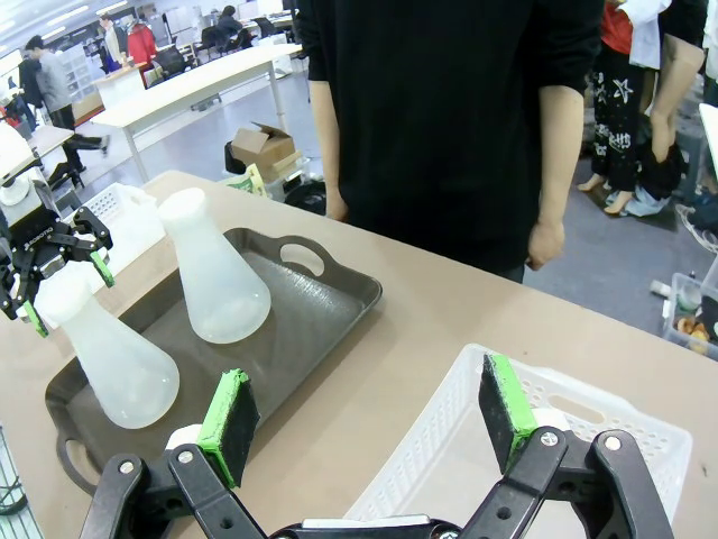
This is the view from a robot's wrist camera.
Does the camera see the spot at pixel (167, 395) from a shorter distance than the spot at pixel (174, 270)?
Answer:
Yes
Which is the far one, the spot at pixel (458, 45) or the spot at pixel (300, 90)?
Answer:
spot at pixel (300, 90)
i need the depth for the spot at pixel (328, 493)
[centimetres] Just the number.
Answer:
33
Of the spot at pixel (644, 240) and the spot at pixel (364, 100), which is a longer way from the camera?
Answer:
spot at pixel (644, 240)
